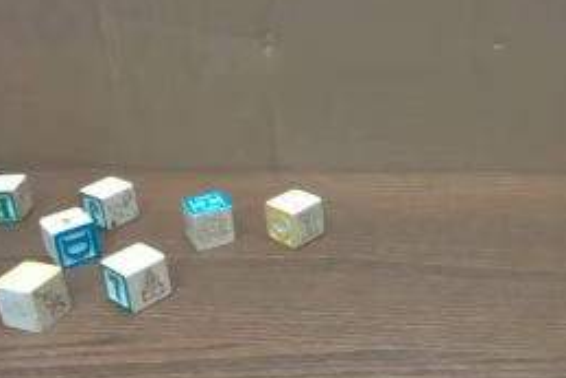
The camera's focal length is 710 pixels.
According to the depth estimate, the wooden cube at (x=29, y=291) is 16.9 inches from the camera.
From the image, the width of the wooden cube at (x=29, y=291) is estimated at 1.6 inches.
